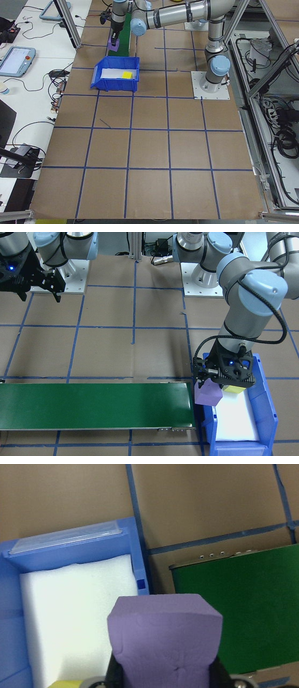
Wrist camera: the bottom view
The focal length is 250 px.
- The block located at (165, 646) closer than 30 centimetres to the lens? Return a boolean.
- True
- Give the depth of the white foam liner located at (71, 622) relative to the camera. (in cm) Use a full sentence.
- The distance between the lens and the white foam liner located at (71, 622) is 36.0 centimetres.
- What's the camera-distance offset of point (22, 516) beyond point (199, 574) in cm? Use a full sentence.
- Subtracting the depth of point (199, 574) from that of point (22, 516) gives 6.3 centimetres.
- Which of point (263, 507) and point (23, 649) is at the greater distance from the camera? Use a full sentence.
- Between point (263, 507) and point (23, 649), the more distant from the lens is point (263, 507).
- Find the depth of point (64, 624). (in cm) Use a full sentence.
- The distance from the camera to point (64, 624) is 35.9 centimetres.
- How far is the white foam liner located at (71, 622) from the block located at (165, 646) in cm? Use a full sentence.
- The distance from the white foam liner located at (71, 622) to the block located at (165, 646) is 26.5 centimetres.
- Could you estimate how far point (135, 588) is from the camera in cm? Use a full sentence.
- Point (135, 588) lies at roughly 36.5 centimetres from the camera.
